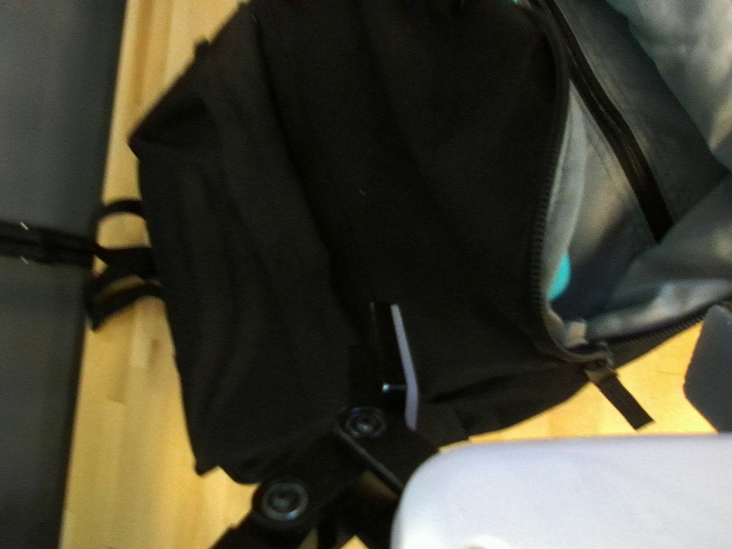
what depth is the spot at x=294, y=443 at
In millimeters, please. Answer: 297 mm
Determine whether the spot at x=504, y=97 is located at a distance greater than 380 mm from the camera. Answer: No
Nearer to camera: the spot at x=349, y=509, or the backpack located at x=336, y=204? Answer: The spot at x=349, y=509
